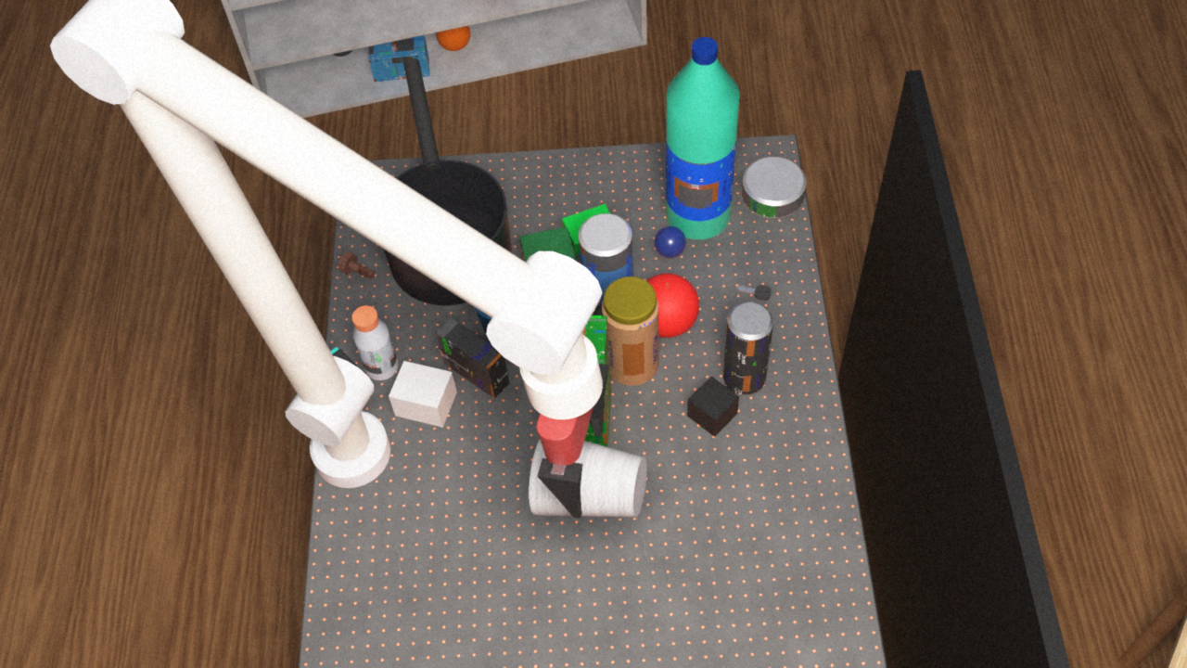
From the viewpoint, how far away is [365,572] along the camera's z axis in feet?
4.897

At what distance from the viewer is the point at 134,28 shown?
3.319ft

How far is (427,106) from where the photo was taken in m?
1.742

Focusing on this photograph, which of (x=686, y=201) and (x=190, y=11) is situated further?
(x=190, y=11)

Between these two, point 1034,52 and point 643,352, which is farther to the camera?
point 1034,52

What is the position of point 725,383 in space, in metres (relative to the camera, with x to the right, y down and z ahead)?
(0.164, 0.061, 1.602)

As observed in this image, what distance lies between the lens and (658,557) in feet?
4.881

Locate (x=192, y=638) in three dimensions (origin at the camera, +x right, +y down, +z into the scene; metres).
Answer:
(-0.694, 0.527, 2.240)

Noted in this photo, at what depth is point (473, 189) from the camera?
5.700 feet

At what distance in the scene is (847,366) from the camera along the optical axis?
2.316m

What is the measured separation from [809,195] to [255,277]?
1.675 metres

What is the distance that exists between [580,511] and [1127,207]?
1.833m

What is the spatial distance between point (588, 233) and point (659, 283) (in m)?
0.108

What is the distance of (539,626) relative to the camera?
4.752ft

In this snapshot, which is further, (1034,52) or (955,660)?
(1034,52)

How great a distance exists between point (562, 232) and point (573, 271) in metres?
0.639

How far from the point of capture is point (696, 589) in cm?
146.4
